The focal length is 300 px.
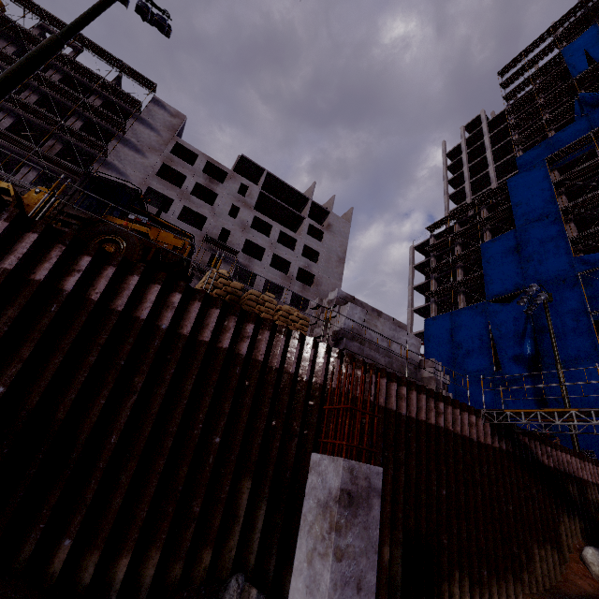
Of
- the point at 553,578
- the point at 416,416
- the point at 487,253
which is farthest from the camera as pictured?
the point at 487,253

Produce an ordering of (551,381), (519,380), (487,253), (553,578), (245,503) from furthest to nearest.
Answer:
(487,253) > (519,380) > (551,381) > (553,578) > (245,503)

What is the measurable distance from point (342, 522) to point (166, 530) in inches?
182

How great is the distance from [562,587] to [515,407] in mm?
17915

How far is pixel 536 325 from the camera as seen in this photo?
91.2 ft

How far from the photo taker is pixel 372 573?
9.91 ft

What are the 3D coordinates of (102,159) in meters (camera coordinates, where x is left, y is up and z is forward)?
(20.62, 14.64, 31.34)

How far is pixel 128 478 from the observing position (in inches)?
225

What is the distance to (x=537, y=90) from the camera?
45.0 m

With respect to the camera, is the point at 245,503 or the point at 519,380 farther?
the point at 519,380

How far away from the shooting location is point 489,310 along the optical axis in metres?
32.0

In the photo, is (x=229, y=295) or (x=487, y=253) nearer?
(x=229, y=295)

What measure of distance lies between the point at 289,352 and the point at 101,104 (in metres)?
40.4

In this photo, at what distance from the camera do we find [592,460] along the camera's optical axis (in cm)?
1644

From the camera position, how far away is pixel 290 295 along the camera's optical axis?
38719 mm

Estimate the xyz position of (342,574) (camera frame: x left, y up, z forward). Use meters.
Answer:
(-0.41, -2.62, 2.85)

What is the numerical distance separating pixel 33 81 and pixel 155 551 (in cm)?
4310

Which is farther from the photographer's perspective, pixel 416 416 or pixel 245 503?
pixel 416 416

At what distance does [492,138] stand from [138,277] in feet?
212

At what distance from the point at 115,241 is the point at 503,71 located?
72390 millimetres

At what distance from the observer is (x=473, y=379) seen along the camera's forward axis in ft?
101

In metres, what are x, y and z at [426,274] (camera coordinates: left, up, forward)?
(-21.03, 4.11, 49.66)

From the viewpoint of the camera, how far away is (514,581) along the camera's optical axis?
34.3 ft
